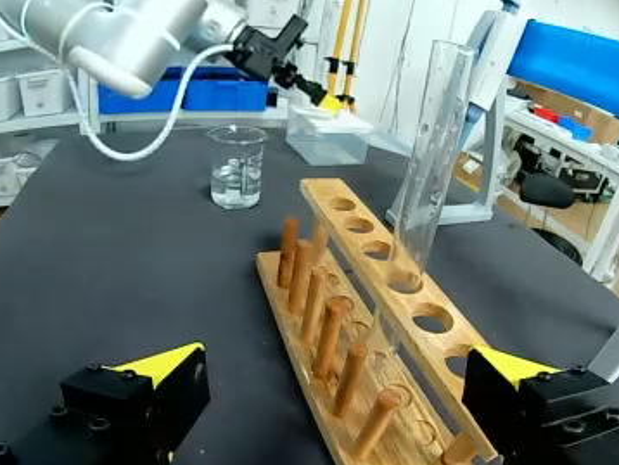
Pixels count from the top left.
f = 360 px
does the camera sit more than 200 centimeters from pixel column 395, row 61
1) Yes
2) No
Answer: 1) Yes
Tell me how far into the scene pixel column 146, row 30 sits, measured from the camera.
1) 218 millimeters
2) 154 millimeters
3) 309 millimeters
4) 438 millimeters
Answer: 3) 309 millimeters
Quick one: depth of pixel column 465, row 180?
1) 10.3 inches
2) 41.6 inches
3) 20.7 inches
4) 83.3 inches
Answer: 4) 83.3 inches
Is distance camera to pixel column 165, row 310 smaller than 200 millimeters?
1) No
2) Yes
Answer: 1) No
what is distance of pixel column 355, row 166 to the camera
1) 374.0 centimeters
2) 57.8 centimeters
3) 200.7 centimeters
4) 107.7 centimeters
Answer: 2) 57.8 centimeters
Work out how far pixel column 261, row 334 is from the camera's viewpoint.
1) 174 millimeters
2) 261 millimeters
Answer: 2) 261 millimeters
